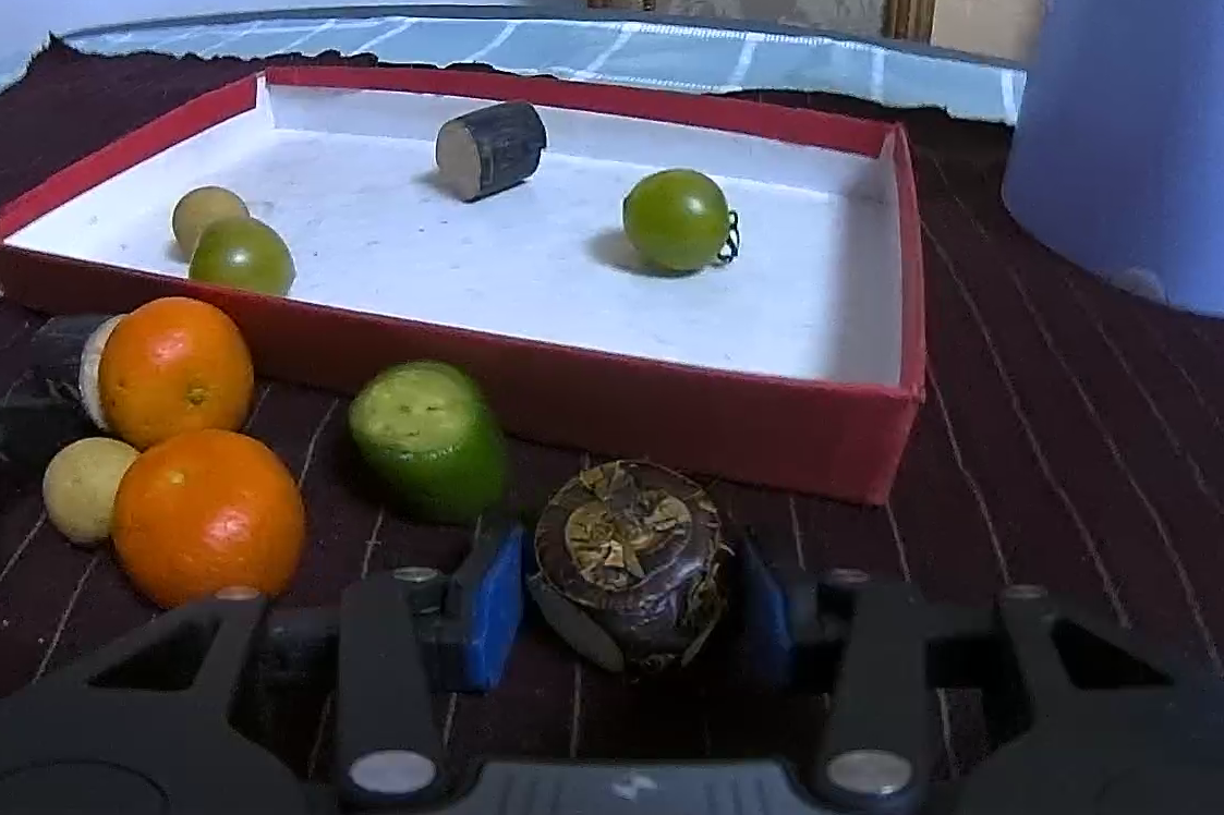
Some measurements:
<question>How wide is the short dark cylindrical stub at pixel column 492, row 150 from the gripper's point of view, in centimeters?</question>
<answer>About 4.6 centimeters</answer>
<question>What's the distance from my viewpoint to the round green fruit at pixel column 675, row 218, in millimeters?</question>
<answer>About 253 millimeters</answer>
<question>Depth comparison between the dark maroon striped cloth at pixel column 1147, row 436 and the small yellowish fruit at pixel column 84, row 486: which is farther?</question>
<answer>The dark maroon striped cloth</answer>
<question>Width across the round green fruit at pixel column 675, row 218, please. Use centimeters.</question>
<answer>About 3.4 centimeters</answer>
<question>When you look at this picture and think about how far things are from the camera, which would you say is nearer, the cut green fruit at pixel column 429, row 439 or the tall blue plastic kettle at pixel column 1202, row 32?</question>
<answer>The cut green fruit</answer>
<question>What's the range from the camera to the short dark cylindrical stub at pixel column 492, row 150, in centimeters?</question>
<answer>About 30.1 centimeters</answer>
